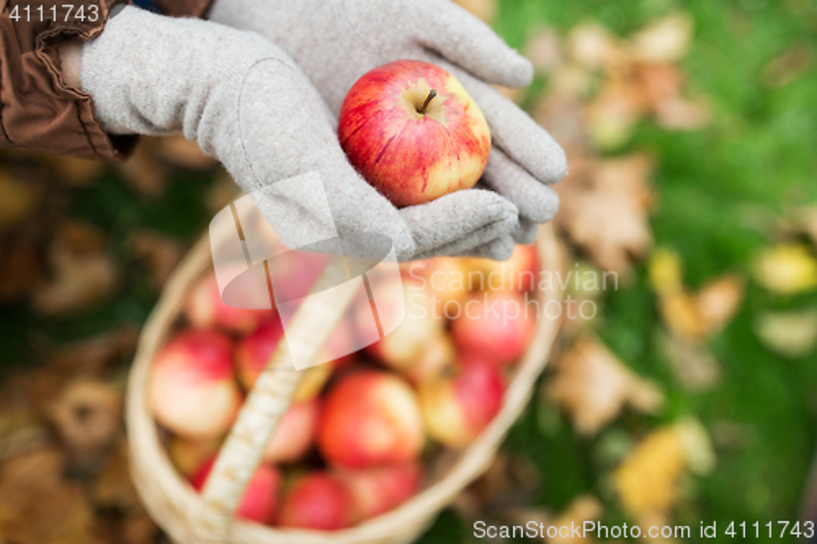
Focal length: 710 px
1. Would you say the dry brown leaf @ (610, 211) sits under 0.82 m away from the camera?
yes
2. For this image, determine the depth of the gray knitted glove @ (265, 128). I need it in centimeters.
about 33.5 cm
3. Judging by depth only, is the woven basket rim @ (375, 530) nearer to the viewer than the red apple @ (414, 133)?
no
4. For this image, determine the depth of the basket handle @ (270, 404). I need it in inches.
about 14.2 in
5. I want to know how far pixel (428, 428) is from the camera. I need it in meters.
about 0.499 m
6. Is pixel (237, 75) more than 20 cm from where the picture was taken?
yes
